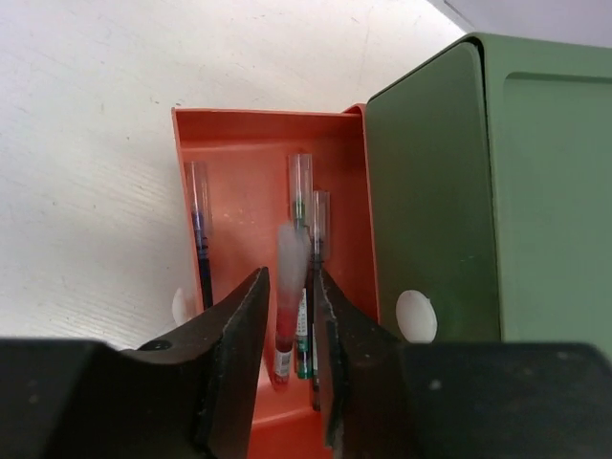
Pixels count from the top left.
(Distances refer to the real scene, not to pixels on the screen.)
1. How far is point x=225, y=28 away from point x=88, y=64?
about 4 inches
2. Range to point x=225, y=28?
about 12 inches
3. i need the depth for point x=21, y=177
about 10 inches
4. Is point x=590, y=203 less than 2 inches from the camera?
no
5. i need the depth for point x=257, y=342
about 5 inches
